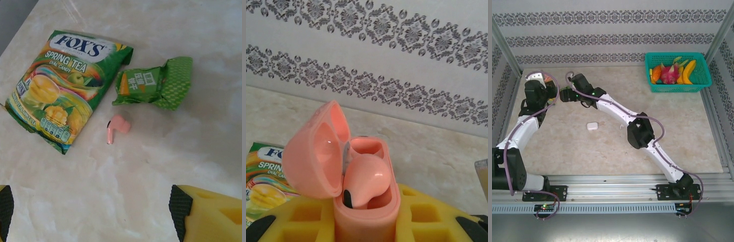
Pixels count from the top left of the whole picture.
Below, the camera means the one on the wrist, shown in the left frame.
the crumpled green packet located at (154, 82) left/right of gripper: right
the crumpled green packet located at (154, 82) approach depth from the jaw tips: 0.131 m
